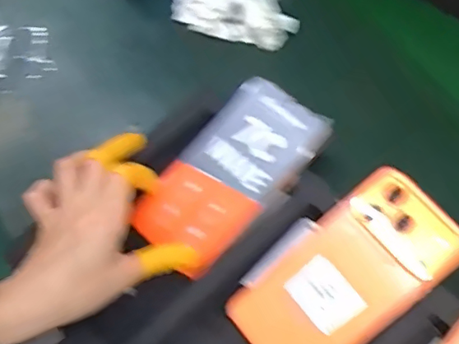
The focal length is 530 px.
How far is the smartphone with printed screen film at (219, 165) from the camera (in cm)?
41.0
